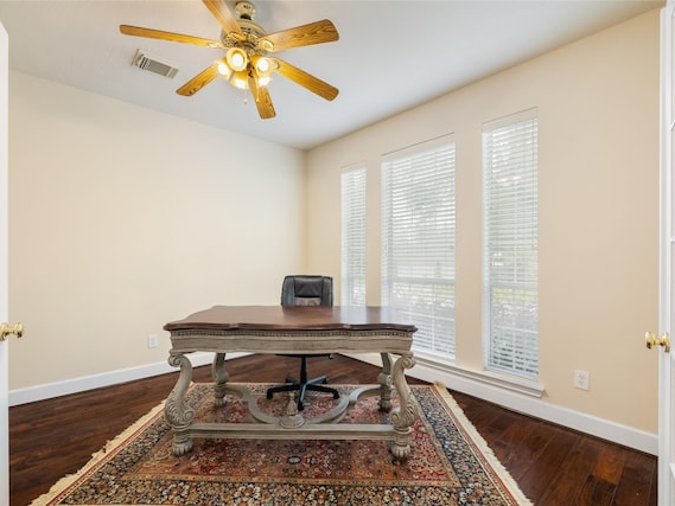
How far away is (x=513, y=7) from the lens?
182 cm

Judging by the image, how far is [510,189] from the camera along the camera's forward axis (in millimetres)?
2458

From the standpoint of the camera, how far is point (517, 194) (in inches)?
95.3

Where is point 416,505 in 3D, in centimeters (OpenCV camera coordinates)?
(36, 116, 142)

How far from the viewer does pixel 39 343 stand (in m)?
2.48

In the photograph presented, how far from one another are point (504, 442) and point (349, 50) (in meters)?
2.78

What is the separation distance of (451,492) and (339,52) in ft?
8.93

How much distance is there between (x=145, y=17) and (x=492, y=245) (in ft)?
9.49

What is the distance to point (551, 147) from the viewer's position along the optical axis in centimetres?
223

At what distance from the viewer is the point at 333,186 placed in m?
3.97

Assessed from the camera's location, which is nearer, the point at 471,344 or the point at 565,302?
the point at 565,302

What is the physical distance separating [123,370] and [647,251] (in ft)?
13.5

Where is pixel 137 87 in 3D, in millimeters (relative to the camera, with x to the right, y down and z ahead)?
(-1745, -1444, 2649)

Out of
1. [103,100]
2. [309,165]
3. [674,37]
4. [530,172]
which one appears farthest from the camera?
[309,165]

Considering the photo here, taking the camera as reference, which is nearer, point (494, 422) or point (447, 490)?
point (447, 490)

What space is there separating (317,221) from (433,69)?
228cm

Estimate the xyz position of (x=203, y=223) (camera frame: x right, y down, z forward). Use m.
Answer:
(-1.49, -0.33, 3.40)

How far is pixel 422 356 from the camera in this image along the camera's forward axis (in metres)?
2.98

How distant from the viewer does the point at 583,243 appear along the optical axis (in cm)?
210

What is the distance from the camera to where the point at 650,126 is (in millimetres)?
1853

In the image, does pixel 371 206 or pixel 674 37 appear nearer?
pixel 674 37

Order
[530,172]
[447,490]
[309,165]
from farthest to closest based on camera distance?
[309,165]
[530,172]
[447,490]

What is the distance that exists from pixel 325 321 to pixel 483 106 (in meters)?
2.19
